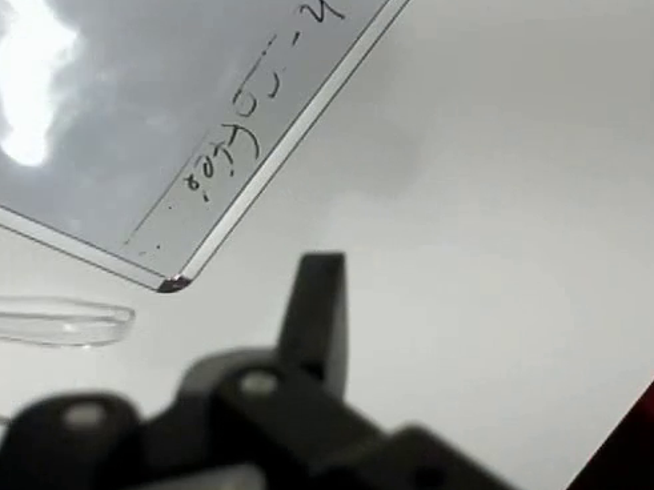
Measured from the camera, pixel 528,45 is 0.714 metres away.
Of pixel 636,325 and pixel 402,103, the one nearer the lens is pixel 402,103.
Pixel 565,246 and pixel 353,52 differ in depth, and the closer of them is pixel 353,52.
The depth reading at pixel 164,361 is 0.768 metres.
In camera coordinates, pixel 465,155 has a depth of 0.750 metres.
